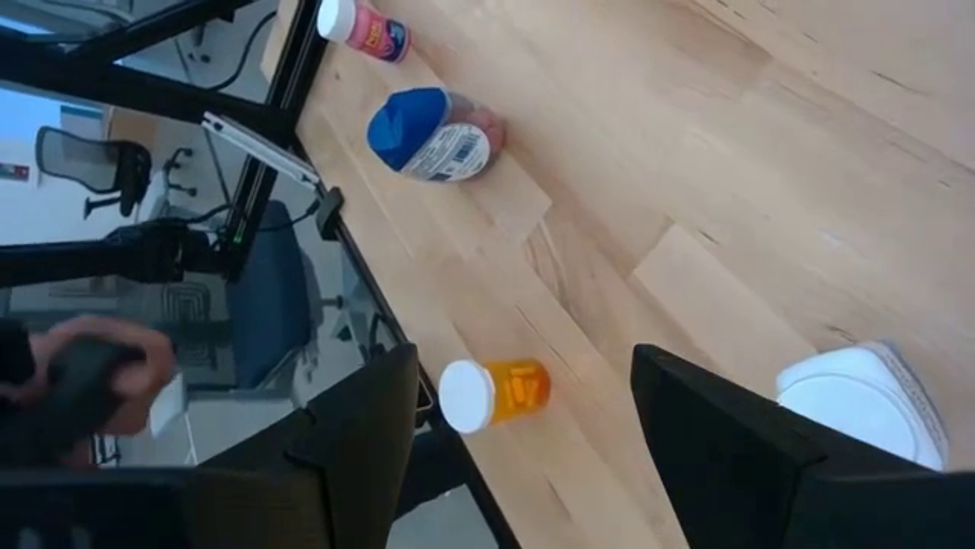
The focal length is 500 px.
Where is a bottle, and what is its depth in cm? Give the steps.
Position in the image: (434, 136)
Edges: (380, 109), (489, 163)
Span in the image = √((489 - 380)² + (163 - 109)²) = 122 px
True span ≈ 9.0 cm
Depth = focal length × true span / span in the image = 500 × 9.0 / 122 = 36.9 cm
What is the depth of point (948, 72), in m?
0.205
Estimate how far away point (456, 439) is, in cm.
40.8
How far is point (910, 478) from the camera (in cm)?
4.5
